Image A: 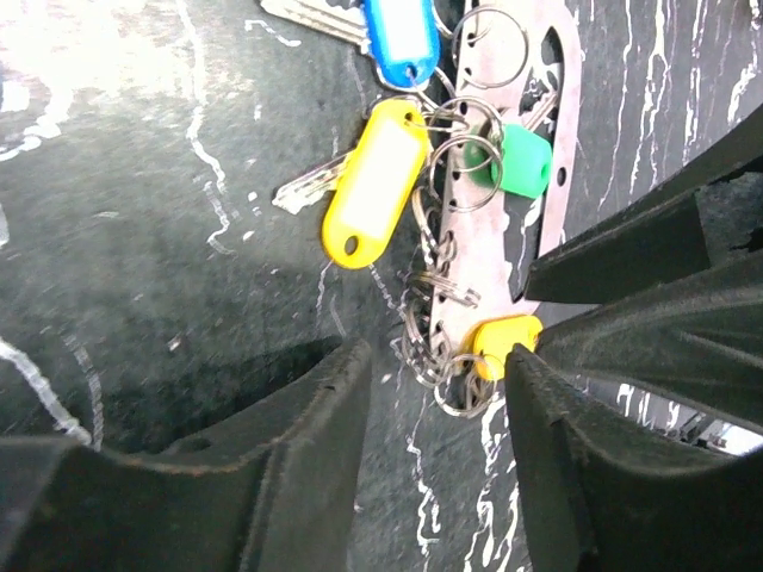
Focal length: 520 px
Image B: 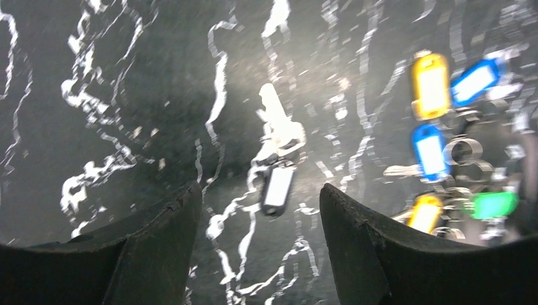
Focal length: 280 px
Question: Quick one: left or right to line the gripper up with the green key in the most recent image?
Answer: right

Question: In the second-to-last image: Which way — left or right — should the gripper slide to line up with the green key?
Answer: right

